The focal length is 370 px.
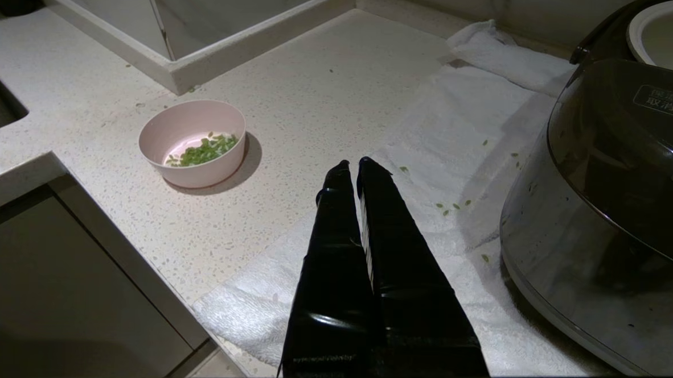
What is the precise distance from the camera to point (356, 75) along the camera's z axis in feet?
1.867

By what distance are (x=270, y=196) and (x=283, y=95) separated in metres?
0.194

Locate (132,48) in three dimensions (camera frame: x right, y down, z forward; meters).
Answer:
(-0.316, -0.218, 0.555)

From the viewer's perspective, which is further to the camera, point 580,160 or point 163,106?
point 163,106

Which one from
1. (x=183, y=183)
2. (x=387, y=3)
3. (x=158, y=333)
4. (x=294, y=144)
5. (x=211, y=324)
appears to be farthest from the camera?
(x=158, y=333)

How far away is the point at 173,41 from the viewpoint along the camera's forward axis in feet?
1.638

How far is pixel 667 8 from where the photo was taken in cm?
31.6

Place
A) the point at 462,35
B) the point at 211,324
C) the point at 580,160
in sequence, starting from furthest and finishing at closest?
1. the point at 462,35
2. the point at 211,324
3. the point at 580,160

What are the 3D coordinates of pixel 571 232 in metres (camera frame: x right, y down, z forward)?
(0.136, 0.026, 0.213)

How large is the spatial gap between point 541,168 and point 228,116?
35.4 cm

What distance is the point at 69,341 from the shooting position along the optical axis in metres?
0.656

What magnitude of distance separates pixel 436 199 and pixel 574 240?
18.7 centimetres

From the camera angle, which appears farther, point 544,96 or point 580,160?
point 544,96

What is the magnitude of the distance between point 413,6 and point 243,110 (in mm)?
382

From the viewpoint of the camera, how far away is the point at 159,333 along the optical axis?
0.851m

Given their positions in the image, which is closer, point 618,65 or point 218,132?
point 618,65

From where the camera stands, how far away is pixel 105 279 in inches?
25.43

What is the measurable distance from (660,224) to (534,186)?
73 millimetres

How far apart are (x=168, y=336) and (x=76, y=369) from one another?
205 millimetres

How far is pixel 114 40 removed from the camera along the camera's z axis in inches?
23.18

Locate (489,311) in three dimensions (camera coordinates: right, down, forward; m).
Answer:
(0.127, 0.103, 0.306)

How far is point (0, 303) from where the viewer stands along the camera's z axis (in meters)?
0.523

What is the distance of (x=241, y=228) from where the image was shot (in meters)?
0.377
